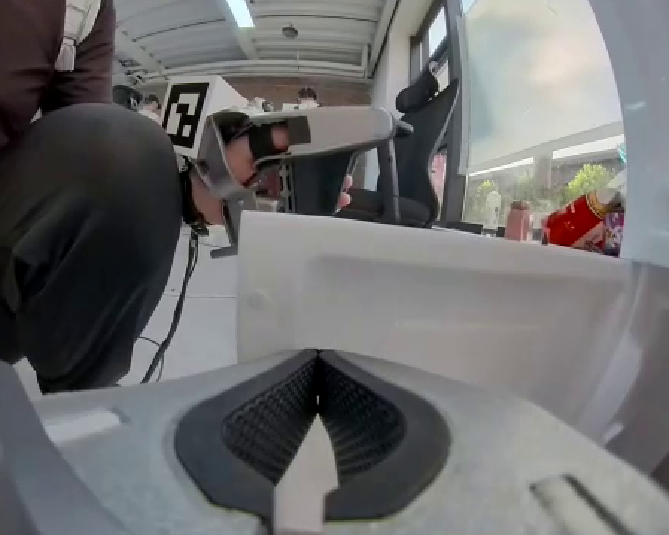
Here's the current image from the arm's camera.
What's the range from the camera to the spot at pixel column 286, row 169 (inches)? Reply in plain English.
The picture puts the spot at pixel column 286, row 169 at a depth of 6.8in.
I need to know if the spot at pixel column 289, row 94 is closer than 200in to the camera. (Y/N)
Y
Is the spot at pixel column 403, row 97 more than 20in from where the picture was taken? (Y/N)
Y
